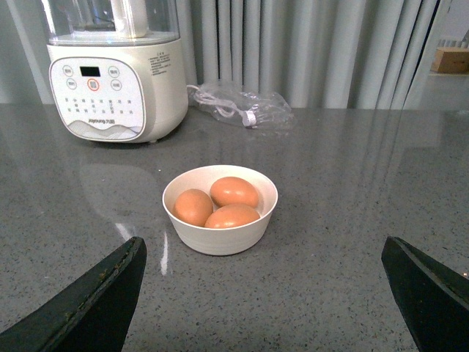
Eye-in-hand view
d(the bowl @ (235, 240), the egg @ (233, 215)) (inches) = 0.9
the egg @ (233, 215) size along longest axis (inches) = 1.9
